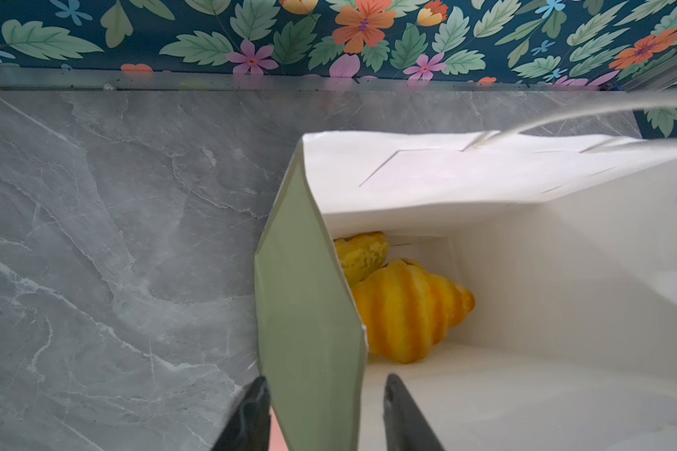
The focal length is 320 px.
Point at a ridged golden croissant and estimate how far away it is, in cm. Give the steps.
Pixel: (409, 302)
Edges: (373, 273), (439, 341)
Apparent span = sqrt((439 - 373)^2 + (341 - 273)^2) = 95 px
True span ≈ 7.7 cm
Depth = focal length * true span / apparent span = 320 * 7.7 / 95 = 25.9 cm
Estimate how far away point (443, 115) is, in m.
0.47
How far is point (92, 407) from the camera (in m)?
0.28
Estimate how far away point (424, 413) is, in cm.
18.3
